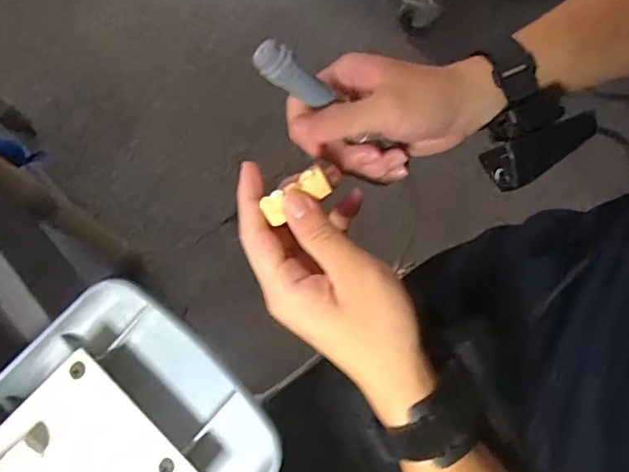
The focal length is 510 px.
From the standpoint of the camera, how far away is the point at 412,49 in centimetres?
130.5

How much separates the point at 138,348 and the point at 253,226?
8.8 centimetres

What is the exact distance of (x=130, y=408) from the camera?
23.9 centimetres

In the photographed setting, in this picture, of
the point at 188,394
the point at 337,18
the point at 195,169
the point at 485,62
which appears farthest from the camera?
the point at 337,18

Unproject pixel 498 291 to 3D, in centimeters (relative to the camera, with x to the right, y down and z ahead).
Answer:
(14.5, 4.4, 40.9)

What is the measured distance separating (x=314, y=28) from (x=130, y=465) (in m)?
1.186

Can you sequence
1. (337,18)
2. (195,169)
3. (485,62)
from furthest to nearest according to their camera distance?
(337,18) > (195,169) > (485,62)

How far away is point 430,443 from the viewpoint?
0.892 ft

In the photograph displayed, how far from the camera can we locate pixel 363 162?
0.332m

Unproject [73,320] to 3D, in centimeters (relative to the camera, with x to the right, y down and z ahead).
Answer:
(-12.3, 4.3, 26.1)

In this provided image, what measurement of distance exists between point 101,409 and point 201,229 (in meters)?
0.874

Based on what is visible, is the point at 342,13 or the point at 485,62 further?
the point at 342,13

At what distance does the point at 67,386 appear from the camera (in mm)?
240

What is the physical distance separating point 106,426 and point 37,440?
0.031m

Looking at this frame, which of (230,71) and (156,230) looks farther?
(230,71)

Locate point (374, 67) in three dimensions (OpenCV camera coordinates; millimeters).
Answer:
(38, -106, 322)

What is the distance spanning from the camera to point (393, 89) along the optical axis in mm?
306

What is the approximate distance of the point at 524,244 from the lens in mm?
422

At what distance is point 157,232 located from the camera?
1.086m

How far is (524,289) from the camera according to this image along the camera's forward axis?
1.289 ft

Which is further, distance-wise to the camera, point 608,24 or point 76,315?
point 608,24

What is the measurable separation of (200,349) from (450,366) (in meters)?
0.149

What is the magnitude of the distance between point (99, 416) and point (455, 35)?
1162 mm
